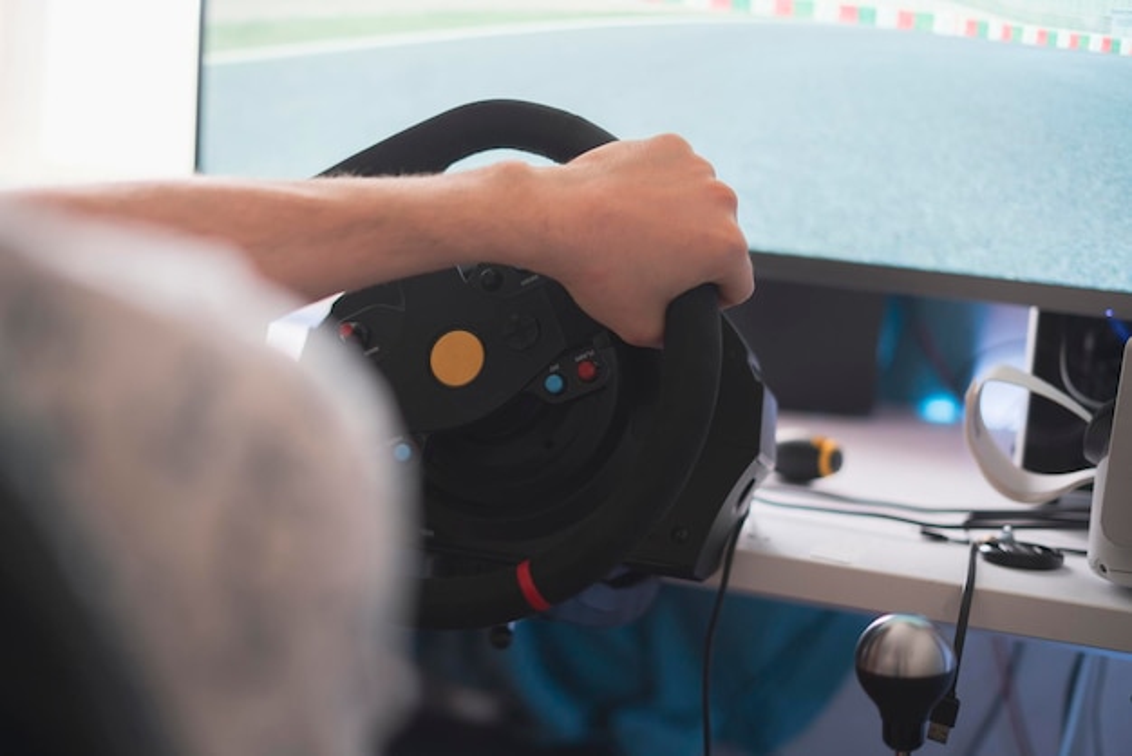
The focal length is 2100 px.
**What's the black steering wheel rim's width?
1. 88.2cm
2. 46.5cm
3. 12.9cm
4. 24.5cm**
4.

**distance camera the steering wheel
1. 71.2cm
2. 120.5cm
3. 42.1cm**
2.

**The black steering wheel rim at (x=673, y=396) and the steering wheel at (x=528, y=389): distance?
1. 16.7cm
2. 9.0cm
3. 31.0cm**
1.

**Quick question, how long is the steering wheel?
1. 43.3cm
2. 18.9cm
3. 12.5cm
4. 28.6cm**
4.

